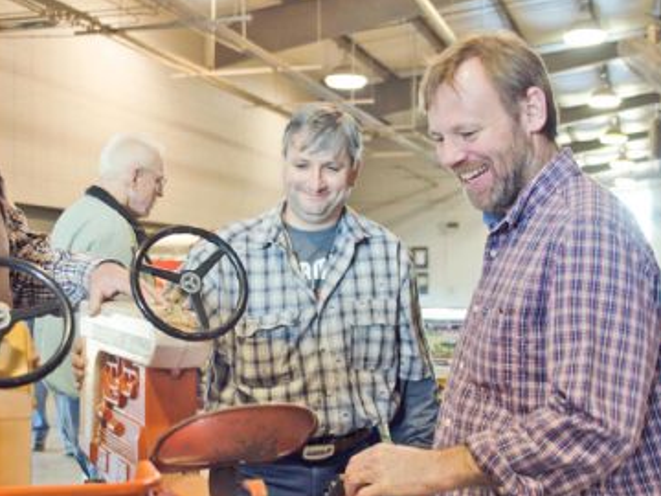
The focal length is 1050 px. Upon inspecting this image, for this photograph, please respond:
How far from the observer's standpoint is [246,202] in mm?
15507

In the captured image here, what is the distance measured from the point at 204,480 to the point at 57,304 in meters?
0.66

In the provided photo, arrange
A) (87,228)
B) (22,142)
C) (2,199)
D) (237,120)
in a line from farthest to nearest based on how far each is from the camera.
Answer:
(237,120) > (22,142) > (87,228) > (2,199)

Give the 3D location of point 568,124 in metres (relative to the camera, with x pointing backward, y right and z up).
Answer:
(-21.50, 4.72, 2.46)

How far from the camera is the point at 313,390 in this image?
223 cm

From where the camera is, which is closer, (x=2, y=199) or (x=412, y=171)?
(x=2, y=199)

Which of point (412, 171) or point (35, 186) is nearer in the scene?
point (35, 186)

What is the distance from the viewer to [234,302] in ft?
7.54

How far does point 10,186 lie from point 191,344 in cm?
839

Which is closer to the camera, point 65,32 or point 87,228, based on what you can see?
point 87,228

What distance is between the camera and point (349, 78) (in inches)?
475

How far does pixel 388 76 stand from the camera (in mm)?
17625

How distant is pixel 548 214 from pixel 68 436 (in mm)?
2424

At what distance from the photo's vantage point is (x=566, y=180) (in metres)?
1.61

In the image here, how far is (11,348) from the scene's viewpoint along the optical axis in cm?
120

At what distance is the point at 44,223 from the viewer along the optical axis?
34.9 ft

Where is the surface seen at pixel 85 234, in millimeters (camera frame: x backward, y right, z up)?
(-3823, -905, 52)

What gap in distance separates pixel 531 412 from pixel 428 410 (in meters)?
0.90

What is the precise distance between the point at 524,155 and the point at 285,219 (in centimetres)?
87

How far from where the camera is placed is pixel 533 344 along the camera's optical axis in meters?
1.53

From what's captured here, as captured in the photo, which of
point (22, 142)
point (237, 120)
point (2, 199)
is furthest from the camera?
point (237, 120)

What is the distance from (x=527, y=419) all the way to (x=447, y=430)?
0.90 ft

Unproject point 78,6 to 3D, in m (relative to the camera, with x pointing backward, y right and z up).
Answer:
(-10.65, -2.57, 2.46)
